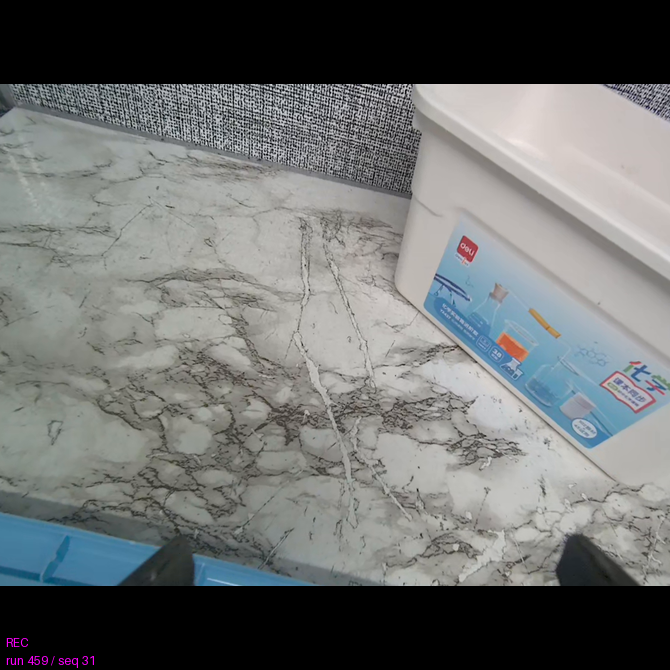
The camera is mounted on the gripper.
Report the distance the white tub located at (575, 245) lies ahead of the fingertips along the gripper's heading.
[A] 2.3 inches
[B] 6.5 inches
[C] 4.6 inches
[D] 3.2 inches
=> B
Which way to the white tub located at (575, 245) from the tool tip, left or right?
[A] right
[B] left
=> A
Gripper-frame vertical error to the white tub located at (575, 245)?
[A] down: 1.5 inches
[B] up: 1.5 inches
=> B
